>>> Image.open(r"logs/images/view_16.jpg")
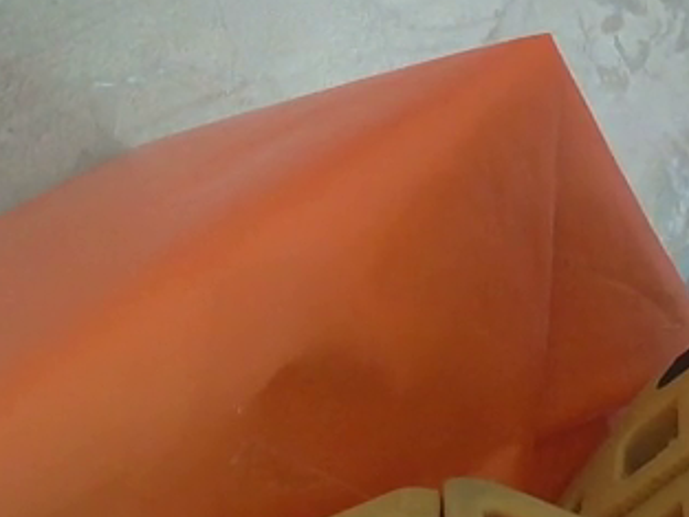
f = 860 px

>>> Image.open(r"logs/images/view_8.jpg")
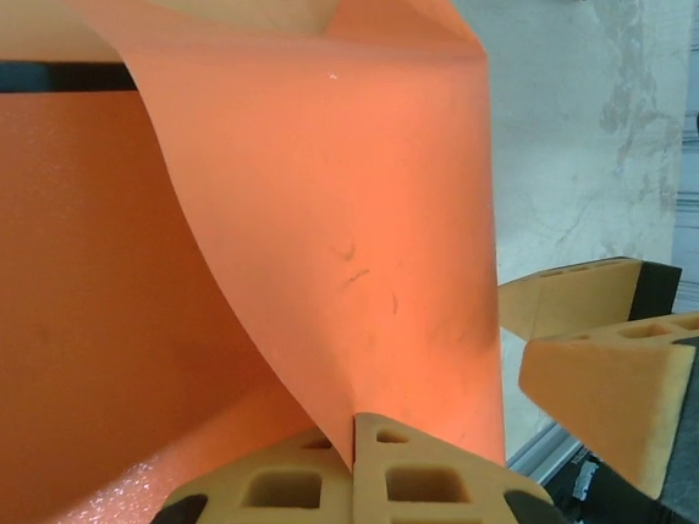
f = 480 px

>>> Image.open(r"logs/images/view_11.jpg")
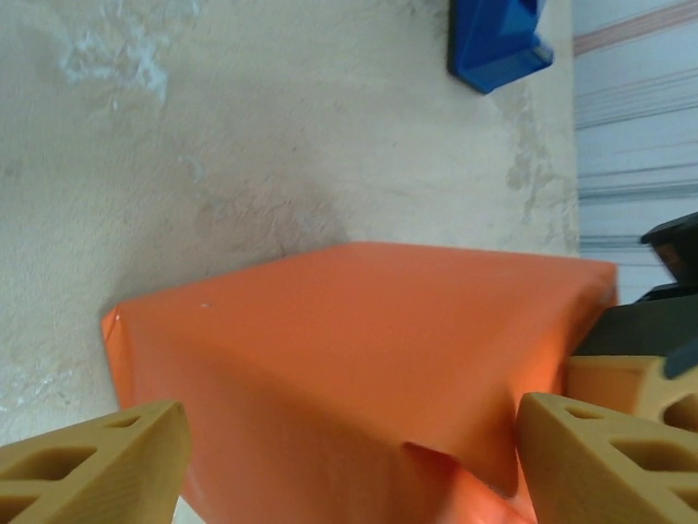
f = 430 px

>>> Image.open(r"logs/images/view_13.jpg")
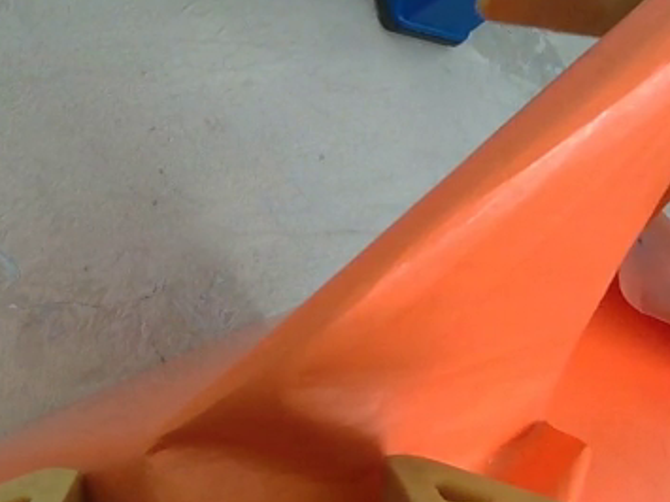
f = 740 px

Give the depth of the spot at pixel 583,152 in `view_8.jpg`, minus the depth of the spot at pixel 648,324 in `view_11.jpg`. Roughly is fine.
24 cm.
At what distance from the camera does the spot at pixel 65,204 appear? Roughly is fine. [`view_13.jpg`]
24 cm.
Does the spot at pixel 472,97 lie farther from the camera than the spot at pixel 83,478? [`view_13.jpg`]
Yep.
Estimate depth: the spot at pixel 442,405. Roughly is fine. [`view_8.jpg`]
15 cm.
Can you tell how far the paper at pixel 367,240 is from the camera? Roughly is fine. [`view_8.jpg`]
13 cm.
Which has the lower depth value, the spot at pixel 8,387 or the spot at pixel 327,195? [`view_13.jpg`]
The spot at pixel 8,387.
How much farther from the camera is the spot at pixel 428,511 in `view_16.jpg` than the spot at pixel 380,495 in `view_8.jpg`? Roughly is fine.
2 cm.
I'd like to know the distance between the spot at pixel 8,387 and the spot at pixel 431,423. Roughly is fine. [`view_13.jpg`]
16 cm.
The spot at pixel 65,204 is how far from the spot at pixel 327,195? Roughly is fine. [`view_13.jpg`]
12 cm.
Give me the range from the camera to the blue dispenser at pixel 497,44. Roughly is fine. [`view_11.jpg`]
33 cm.
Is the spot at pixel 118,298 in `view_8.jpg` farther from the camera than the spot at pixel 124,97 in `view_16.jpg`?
Nope.
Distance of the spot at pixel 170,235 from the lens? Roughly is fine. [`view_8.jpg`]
9 cm.
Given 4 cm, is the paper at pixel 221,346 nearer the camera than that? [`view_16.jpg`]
Nope.
